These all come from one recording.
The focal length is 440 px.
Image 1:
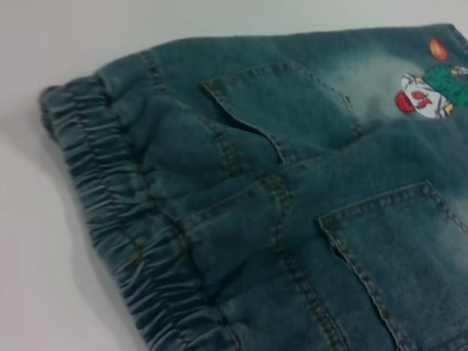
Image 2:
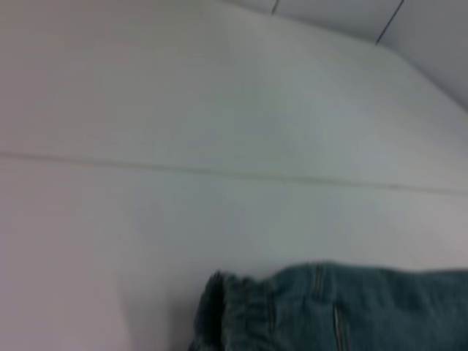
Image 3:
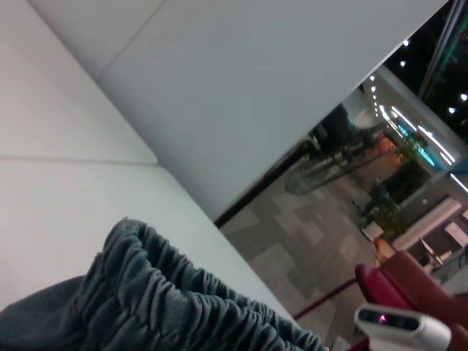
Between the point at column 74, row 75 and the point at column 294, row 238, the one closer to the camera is the point at column 74, row 75.
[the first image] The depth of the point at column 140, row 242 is 0.252 metres.
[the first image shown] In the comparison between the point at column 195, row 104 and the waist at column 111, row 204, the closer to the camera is the waist at column 111, row 204.
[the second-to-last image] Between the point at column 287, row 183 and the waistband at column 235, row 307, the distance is 0.223 metres.
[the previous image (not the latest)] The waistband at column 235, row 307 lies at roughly 0.294 metres from the camera.
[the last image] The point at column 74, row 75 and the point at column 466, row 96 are 5.330 metres apart.
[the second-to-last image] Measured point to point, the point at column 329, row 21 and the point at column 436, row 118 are 0.395 metres apart.
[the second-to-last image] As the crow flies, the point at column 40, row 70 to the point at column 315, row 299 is 0.364 metres.
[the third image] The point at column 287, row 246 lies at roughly 3.277 metres from the camera.
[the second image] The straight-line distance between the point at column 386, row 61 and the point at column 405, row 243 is 0.709 metres.
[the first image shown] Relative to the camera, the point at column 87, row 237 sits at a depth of 0.258 metres.
